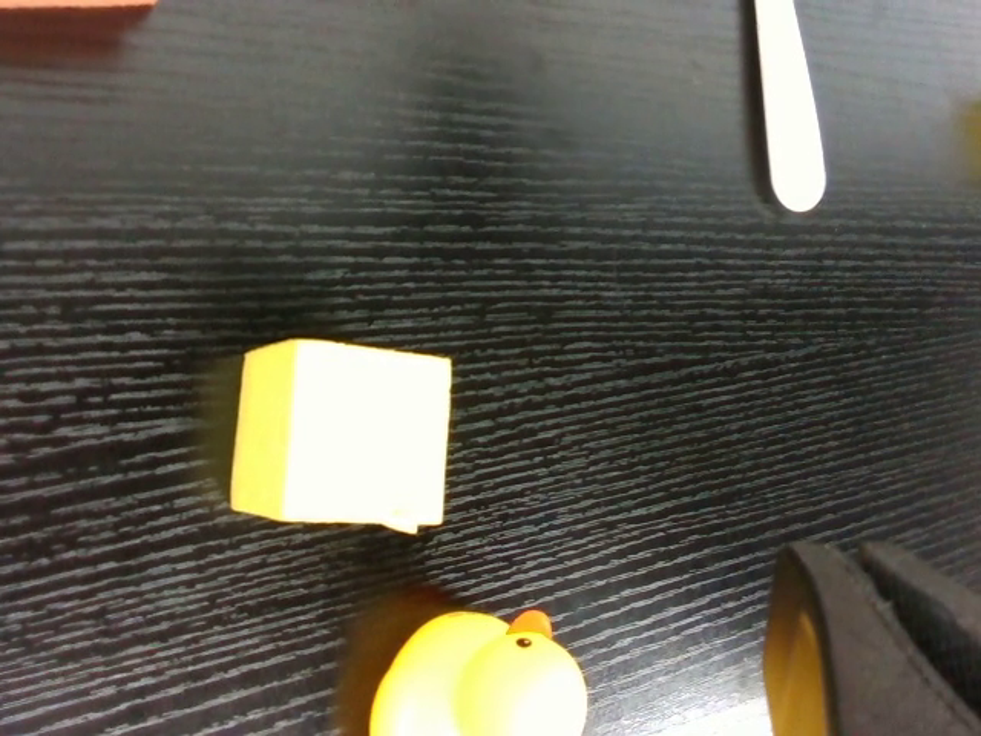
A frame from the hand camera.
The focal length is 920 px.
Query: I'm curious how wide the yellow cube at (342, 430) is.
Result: About 1.9 inches, judging by the image.
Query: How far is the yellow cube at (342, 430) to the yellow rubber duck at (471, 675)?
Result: Around 2.5 inches, point to point.
